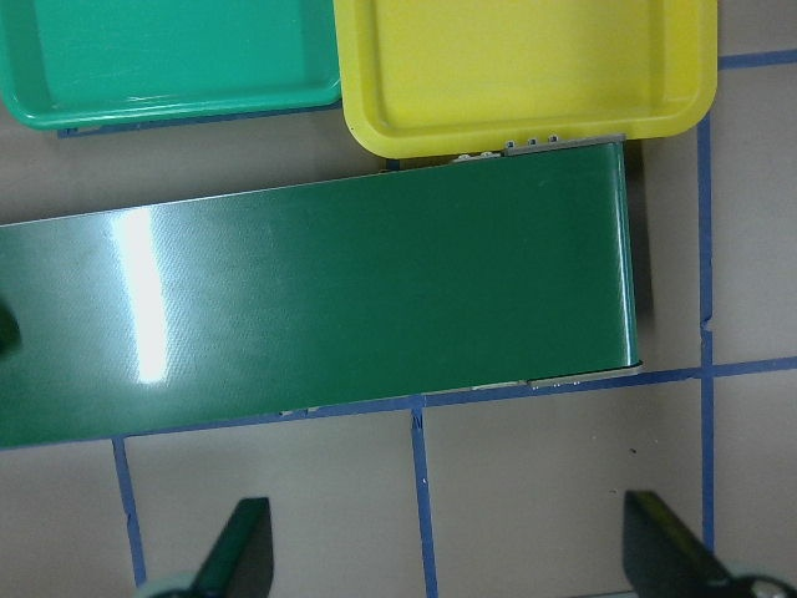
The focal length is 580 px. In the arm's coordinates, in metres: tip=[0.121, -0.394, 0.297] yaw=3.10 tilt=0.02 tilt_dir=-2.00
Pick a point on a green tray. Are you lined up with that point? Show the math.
Green tray: pixel (477, 273)
Going straight down, the gripper lands at: (416, 353)
Error right in the image ≈ 0.042 m
Error up in the image ≈ 0.054 m
Image right, in the arm's axes = (cos(yaw), sin(yaw)) = (cos(3.10), sin(3.10)) = (-0.999, 0.042)
Image up, in the arm's axes = (-sin(yaw), cos(yaw)) = (-0.042, -0.999)
Move = error right · image right + error up · image up = 0.042 · (-0.999, 0.042) + 0.054 · (-0.042, -0.999) = (-0.044, -0.052) m
New position = tip + move = (0.121, -0.394) + (-0.044, -0.052) = (0.077, -0.446) m
Distance to move = √((-0.044)² + (-0.052)²) = 0.068 m
Lined up (within 0.02 m)? 0.068 ≥ 0.02, so no
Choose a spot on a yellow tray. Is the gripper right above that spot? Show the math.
Yellow tray: pixel (443, 75)
Going straight down, the gripper lands at: (416, 353)
Error right in the image ≈ 0.027 m
Error up in the image ≈ 0.199 m
Image right, in the arm's axes = (cos(yaw), sin(yaw)) = (cos(3.10), sin(3.10)) = (-0.999, 0.042)
Image up, in the arm's axes = (-sin(yaw), cos(yaw)) = (-0.042, -0.999)
Move = error right · image right + error up · image up = 0.027 · (-0.999, 0.042) + 0.199 · (-0.042, -0.999) = (-0.035, -0.198) m
New position = tip + move = (0.121, -0.394) + (-0.035, -0.198) = (0.086, -0.592) m
Distance to move = √((-0.035)² + (-0.198)²) = 0.201 m
Lined up (within 0.02 m)? 0.201 ≥ 0.02, so no
